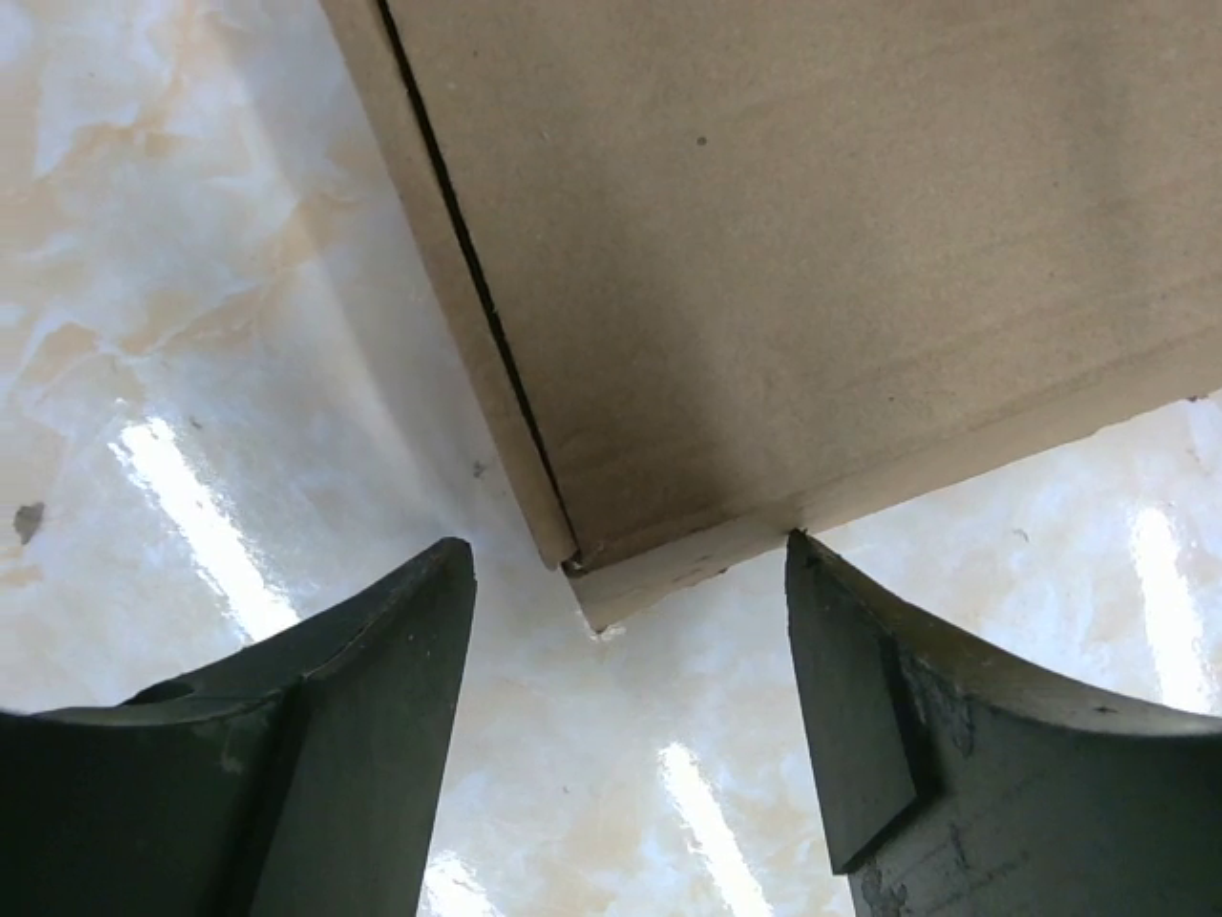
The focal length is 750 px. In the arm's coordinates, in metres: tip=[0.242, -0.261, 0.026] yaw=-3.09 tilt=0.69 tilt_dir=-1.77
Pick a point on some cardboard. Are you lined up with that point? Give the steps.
Cardboard: at (812, 262)
Going straight down, the gripper lands at: (625, 555)
Error right in the image ≈ 0.019 m
Error up in the image ≈ 0.054 m
Image right, in the arm's axes = (cos(yaw), sin(yaw)) = (cos(-3.09), sin(-3.09)) = (-0.999, -0.052)
Image up, in the arm's axes = (-sin(yaw), cos(yaw)) = (0.052, -0.999)
Move = error right × image right + error up × image up = 0.019 × (-0.999, -0.052) + 0.054 × (0.052, -0.999) = (-0.016, -0.055) m
New position = tip + move = (0.242, -0.261) + (-0.016, -0.055) = (0.226, -0.316) m
Length of the move = √((-0.016)² + (-0.055)²) = 0.057 m
Lined up (within 0.02 m)? 0.057 ≥ 0.02, so no
